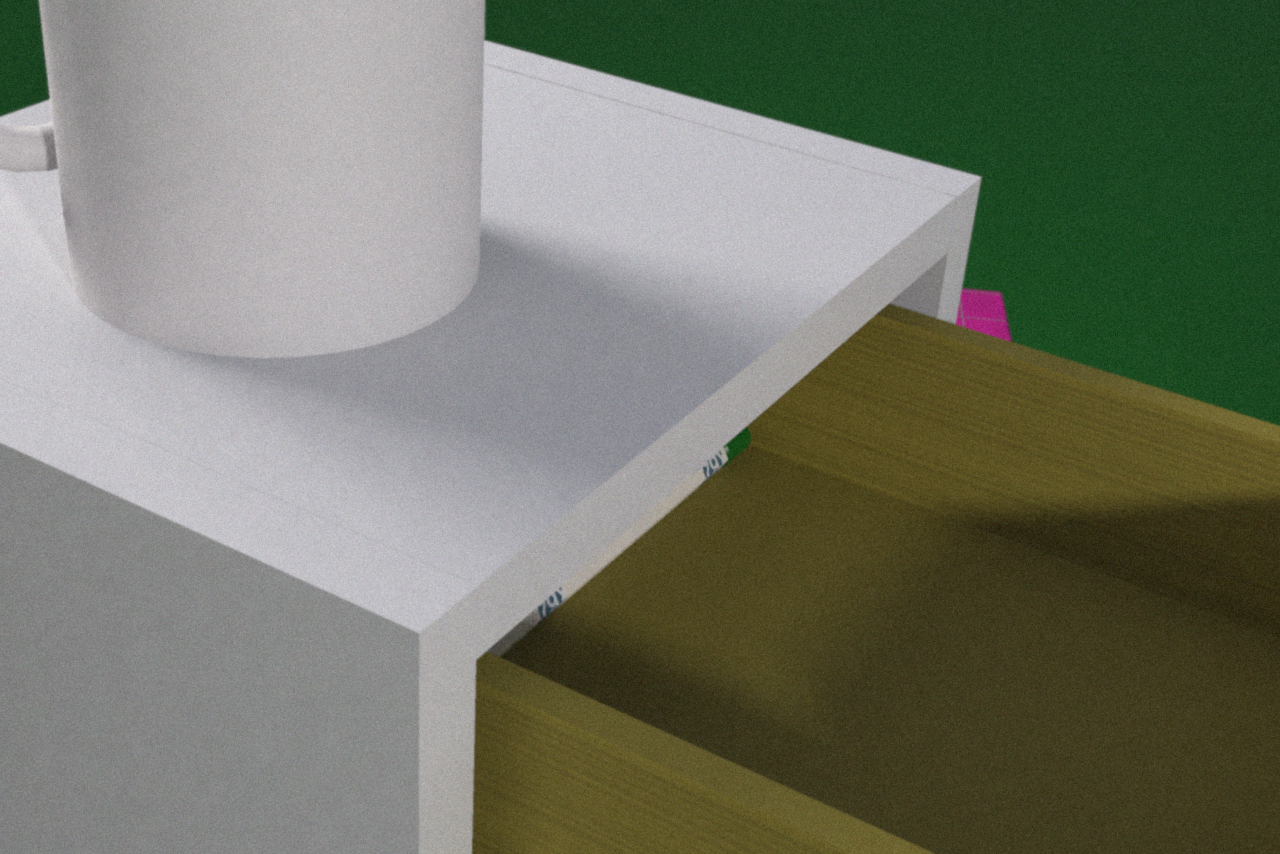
<question>What's the z-distance of the point at [1249, 71] from the camera? Roughly is fine. Reply in plain English.</question>
<answer>In camera coordinates, the point at [1249, 71] has a depth of 436 centimetres.</answer>
<question>The point at [955, 291] and the point at [815, 315]: distance? Roughly is fine. Reply in plain English.</question>
<answer>Straight-line distance, the point at [955, 291] to the point at [815, 315]: 10 centimetres.</answer>
<question>Roughly how far is the point at [390, 136] from the point at [1108, 757] in the actual scene? Roughly is fine. Reply in plain English.</question>
<answer>The real-world distance between the point at [390, 136] and the point at [1108, 757] is approximately 21 centimetres.</answer>
<question>Estimate depth: the point at [133, 570]. Roughly is fine. Reply in plain English.</question>
<answer>In this image, the depth of the point at [133, 570] is roughly 32 centimetres.</answer>
